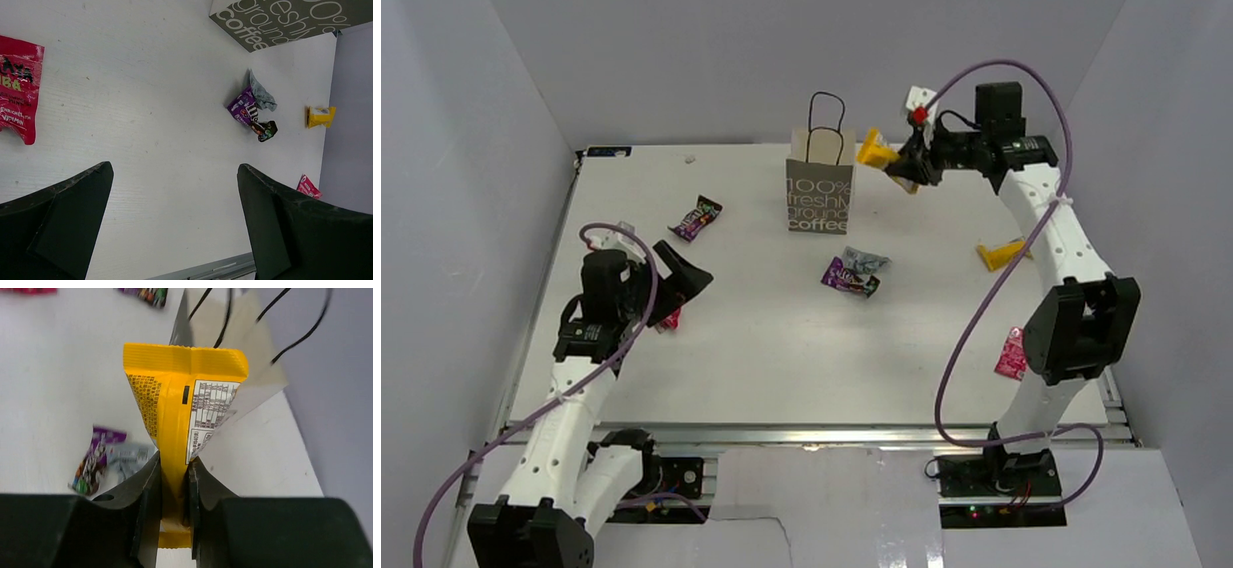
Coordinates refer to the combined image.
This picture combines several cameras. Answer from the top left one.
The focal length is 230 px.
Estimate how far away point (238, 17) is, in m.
0.38
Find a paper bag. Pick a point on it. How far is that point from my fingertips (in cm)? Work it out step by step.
Where the fingertips would meet: pixel (173, 168), depth ≈ 14.9 cm
Paper bag: pixel (280, 20), depth ≈ 36.2 cm
Forward = object depth - fingertip depth = 36.2 - 14.9 = 21.3 cm
Right of the fingertips ≈ 16.2 cm
Down from the fingertips ≈ -21.2 cm
Distance = √(forward² + right² + down²) = √(21.3² + 16.2² + (-21.2)²) = 34.1 cm
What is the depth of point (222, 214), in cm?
43.9
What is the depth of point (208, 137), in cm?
40.6
